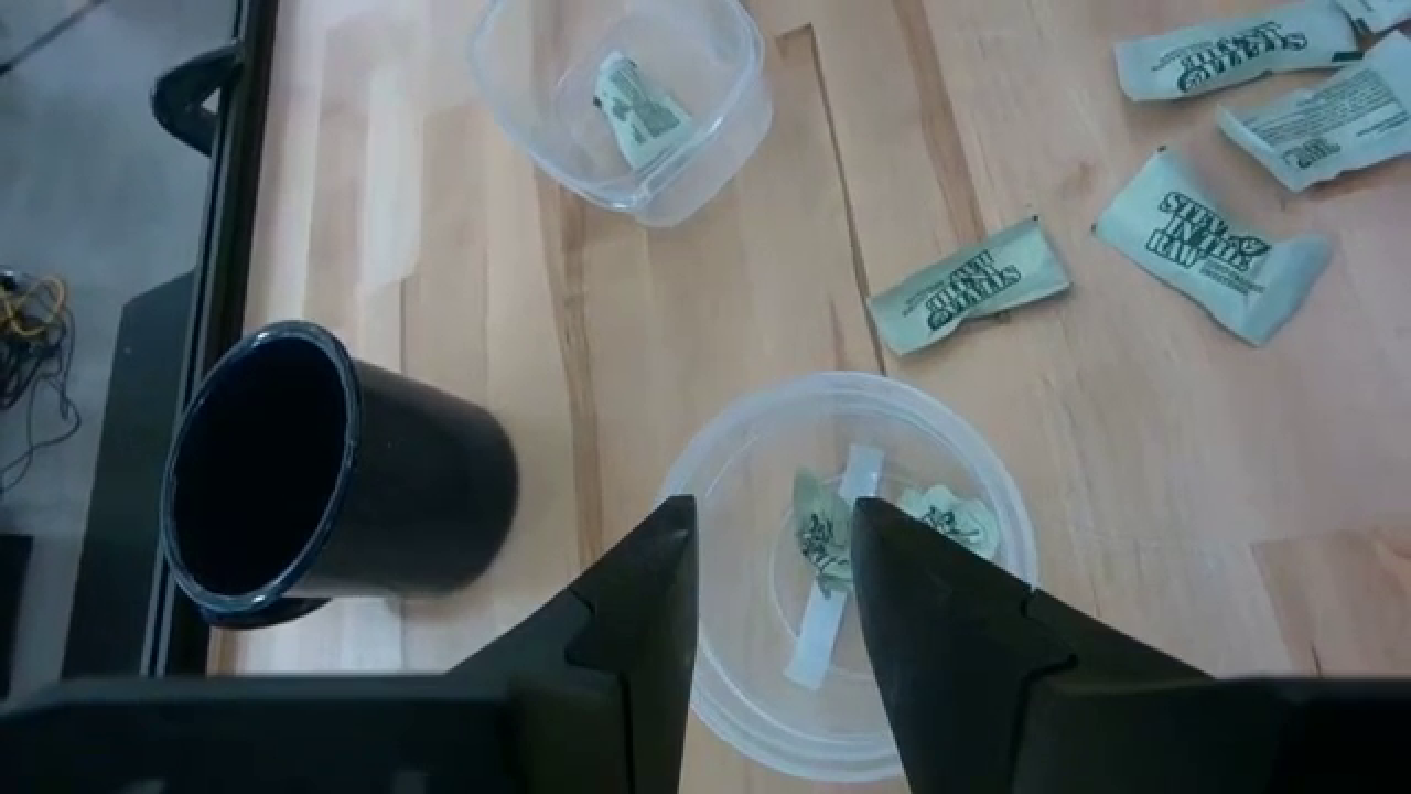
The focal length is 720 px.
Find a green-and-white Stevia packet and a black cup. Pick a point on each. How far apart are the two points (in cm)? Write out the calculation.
Green-and-white Stevia packet: at (1246, 274), depth ≈ 20.5 cm
Black cup: at (340, 486), depth ≈ 22.2 cm
Gap in the image plane ≈ 27.9 cm
Depth gap = 22.2 - 20.5 = 1.7 cm
Straight-line distance = √(gap in the image plane² + depth gap²) = √(27.9² + 1.7²) = 28.0 cm
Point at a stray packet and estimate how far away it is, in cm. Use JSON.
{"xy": [1187, 62], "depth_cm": 23.0}
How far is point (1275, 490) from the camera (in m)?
0.194
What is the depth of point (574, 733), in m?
0.045
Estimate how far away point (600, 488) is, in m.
0.287
